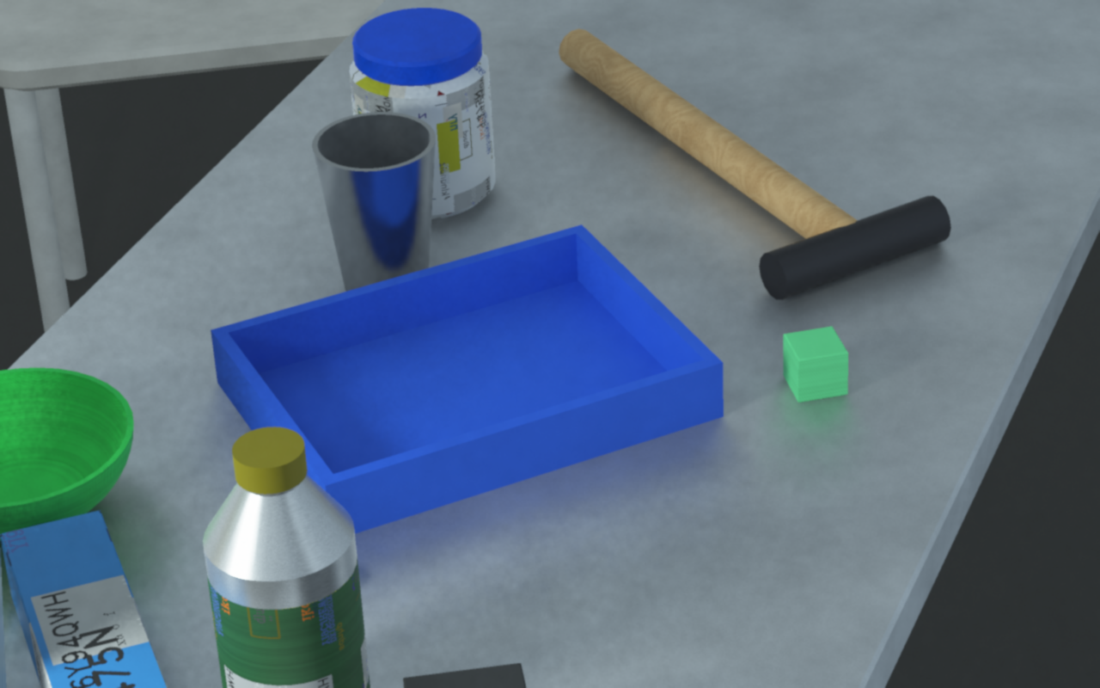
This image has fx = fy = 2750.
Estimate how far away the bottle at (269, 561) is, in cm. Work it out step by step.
Actual span ≈ 6.2 cm
Opposite edges: (206, 568), (356, 553)
Apparent span = √((356 − 206)² + (568 − 553)²) = 151 px
Distance from the camera = focal length × actual span ÷ apparent span = 2750 × 6.2 ÷ 151 = 112.9 cm
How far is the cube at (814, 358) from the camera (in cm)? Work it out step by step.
Actual span ≈ 3.5 cm
Opposite edges: (810, 330), (821, 398)
Apparent span = √((821 − 810)² + (398 − 330)²) = 69 px
Distance from the camera = focal length × actual span ÷ apparent span = 2750 × 3.5 ÷ 69 = 139.5 cm
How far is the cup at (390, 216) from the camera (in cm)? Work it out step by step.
Actual span ≈ 9.2 cm
Opposite edges: (367, 112), (404, 274)
Apparent span = √((404 − 367)² + (274 − 112)²) = 166 px
Distance from the camera = focal length × actual span ÷ apparent span = 2750 × 9.2 ÷ 166 = 152.4 cm
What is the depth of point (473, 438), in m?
1.333
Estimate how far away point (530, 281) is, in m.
1.496
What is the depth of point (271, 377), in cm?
144.1
